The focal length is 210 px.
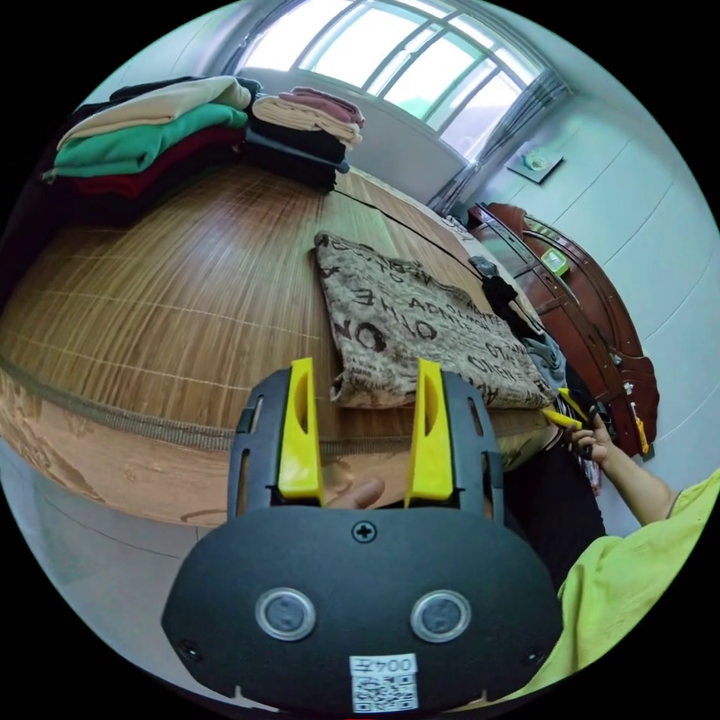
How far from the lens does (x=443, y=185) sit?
1849mm

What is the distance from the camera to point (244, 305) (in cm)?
20.9

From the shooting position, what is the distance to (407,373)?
0.720 ft

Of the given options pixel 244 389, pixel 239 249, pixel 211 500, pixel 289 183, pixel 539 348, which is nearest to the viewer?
pixel 211 500

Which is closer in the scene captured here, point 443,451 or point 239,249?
point 443,451

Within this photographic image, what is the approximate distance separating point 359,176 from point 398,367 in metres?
1.34

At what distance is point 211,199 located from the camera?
29.1 centimetres

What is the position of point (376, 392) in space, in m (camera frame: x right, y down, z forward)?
(0.013, 0.027, 0.180)

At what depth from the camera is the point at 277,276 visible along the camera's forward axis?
0.26 metres

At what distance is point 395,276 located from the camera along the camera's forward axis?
0.37m

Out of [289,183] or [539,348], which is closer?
[289,183]

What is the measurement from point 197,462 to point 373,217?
2.369 ft

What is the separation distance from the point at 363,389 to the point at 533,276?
1640 millimetres

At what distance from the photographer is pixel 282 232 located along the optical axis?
31.7 cm

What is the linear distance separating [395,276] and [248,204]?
0.33 metres

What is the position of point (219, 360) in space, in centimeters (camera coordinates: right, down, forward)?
(-12.5, -0.1, 16.8)

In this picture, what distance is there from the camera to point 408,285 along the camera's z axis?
375 mm

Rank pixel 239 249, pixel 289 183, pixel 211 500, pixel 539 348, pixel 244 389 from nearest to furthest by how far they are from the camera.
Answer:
pixel 211 500, pixel 244 389, pixel 239 249, pixel 289 183, pixel 539 348

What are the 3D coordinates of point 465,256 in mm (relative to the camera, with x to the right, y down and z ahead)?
(590, -586, 1040)

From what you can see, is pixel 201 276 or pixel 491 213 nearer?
pixel 201 276

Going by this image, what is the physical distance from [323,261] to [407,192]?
2.41 meters

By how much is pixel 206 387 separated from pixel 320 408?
0.332ft

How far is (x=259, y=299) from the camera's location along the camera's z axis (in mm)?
223
